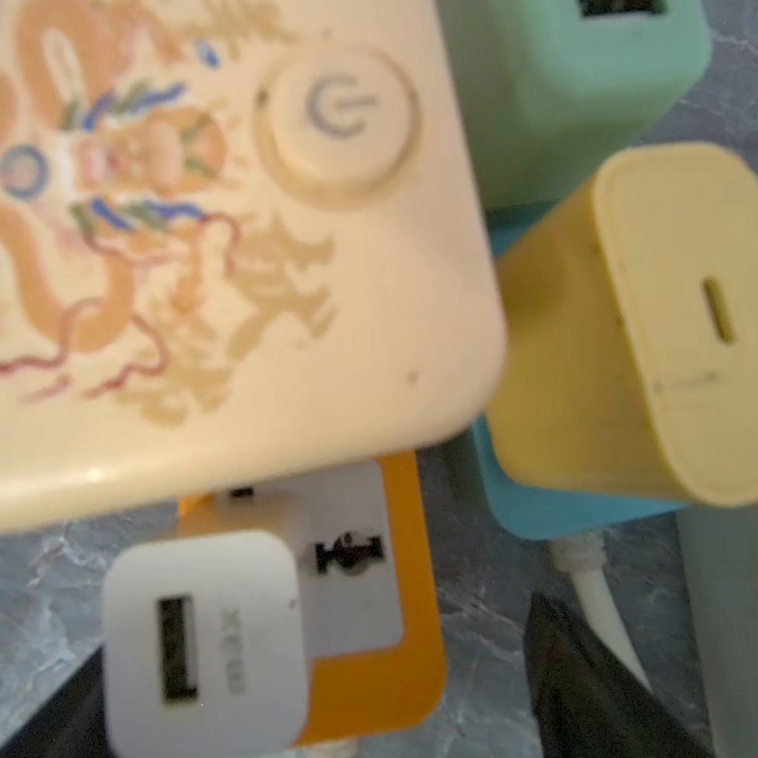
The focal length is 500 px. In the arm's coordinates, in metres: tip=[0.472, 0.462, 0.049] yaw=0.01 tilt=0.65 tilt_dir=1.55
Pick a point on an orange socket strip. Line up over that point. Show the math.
Orange socket strip: at (401, 671)
Spot straight below the gripper: (348, 638)
Gap right in the picture ≈ 0.009 m
Gap up in the picture ≈ -0.003 m
Picture right, in the arm's axes = (cos(yaw), sin(yaw)) = (cos(0.01), sin(0.01)) = (1.000, 0.010)
Picture up, in the arm's axes = (-sin(yaw), cos(yaw)) = (-0.010, 1.000)
Move = gap right × picture right + gap up × picture up = 0.009 × (1.000, 0.010) + (-0.003) × (-0.010, 1.000) = (0.009, -0.003) m
New position = tip + move = (0.472, 0.462) + (0.009, -0.003) = (0.481, 0.459) m
Distance to move = √(0.009² + (-0.003)²) = 0.009 m
Lined up to begin with (within 0.02 m)? 0.009 < 0.02, so yes
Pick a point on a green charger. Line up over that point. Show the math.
Green charger: at (571, 66)
Spot straight below the gripper: (348, 638)
Gap right in the picture ≈ 0.027 m
Gap up in the picture ≈ 0.080 m
Picture right, in the arm's axes = (cos(yaw), sin(yaw)) = (cos(0.01), sin(0.01)) = (1.000, 0.010)
Picture up, in the arm's axes = (-sin(yaw), cos(yaw)) = (-0.010, 1.000)
Move = gap right × picture right + gap up × picture up = 0.027 × (1.000, 0.010) + 0.080 × (-0.010, 1.000) = (0.026, 0.080) m
New position = tip + move = (0.472, 0.462) + (0.026, 0.080) = (0.498, 0.542) m
Distance to move = √(0.026² + 0.080²) = 0.084 m
Lined up to begin with (within 0.02 m)? 0.084 ≥ 0.02, so no
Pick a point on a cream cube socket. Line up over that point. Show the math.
Cream cube socket: at (165, 228)
Spot straight below the gripper: (348, 638)
Gap right in the picture ≈ -0.019 m
Gap up in the picture ≈ 0.052 m
Picture right, in the arm's axes = (cos(yaw), sin(yaw)) = (cos(0.01), sin(0.01)) = (1.000, 0.010)
Picture up, in the arm's axes = (-sin(yaw), cos(yaw)) = (-0.010, 1.000)
Move = gap right × picture right + gap up × picture up = -0.019 × (1.000, 0.010) + 0.052 × (-0.010, 1.000) = (-0.020, 0.052) m
New position = tip + move = (0.472, 0.462) + (-0.020, 0.052) = (0.452, 0.514) m
Distance to move = √((-0.020)² + 0.052²) = 0.056 m
Lined up to begin with (within 0.02 m)? 0.056 ≥ 0.02, so no
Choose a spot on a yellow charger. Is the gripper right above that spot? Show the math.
Yellow charger: at (663, 335)
Spot straight below the gripper: (348, 638)
Gap right in the picture ≈ 0.036 m
Gap up in the picture ≈ 0.046 m
Picture right, in the arm's axes = (cos(yaw), sin(yaw)) = (cos(0.01), sin(0.01)) = (1.000, 0.010)
Picture up, in the arm's axes = (-sin(yaw), cos(yaw)) = (-0.010, 1.000)
Move = gap right × picture right + gap up × picture up = 0.036 × (1.000, 0.010) + 0.046 × (-0.010, 1.000) = (0.036, 0.046) m
New position = tip + move = (0.472, 0.462) + (0.036, 0.046) = (0.508, 0.508) m
Distance to move = √(0.036² + 0.046²) = 0.058 m
Lined up (within 0.02 m)? 0.058 ≥ 0.02, so no
